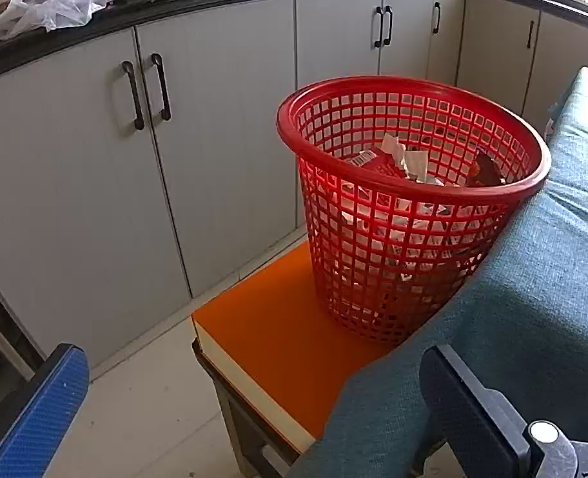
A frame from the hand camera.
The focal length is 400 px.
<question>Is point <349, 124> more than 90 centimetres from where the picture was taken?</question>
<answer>no</answer>
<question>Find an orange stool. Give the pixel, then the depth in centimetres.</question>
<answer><258, 339>, 34.2 centimetres</answer>
